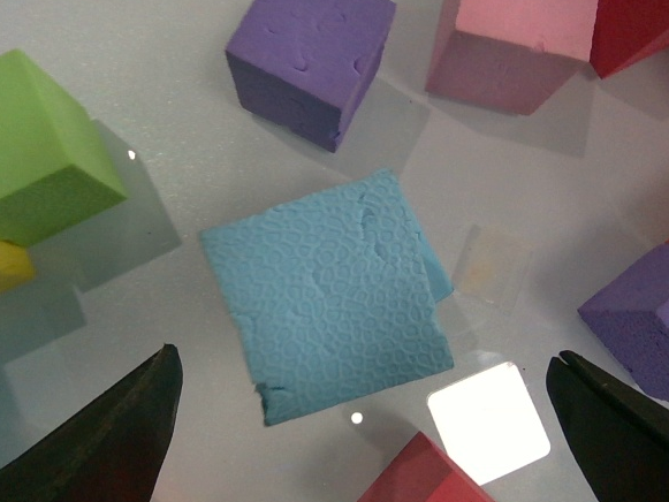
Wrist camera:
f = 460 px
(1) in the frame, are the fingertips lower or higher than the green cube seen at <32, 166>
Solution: Lower.
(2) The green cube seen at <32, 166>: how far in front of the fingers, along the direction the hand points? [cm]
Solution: 10.7 cm.
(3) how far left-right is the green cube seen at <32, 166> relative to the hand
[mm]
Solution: Left: 127 mm.
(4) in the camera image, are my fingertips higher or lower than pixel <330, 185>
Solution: Lower.
